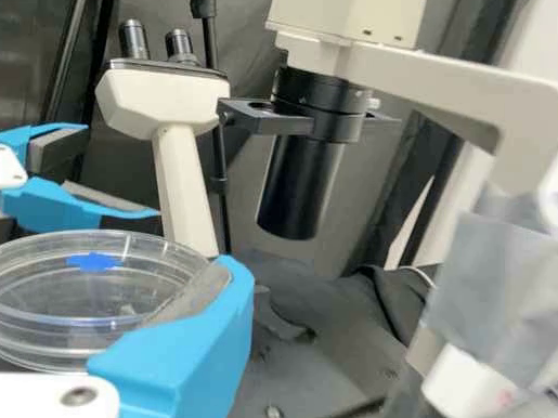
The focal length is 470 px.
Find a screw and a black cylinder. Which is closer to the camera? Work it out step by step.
Screw: pixel (89, 394), depth ~ 6.7 cm
Black cylinder: pixel (303, 167), depth ~ 28.6 cm
Comparison: 6.7 < 28.6
Closer to the camera: screw
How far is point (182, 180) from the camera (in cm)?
44.6
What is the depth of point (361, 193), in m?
1.058
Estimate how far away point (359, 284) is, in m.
0.828
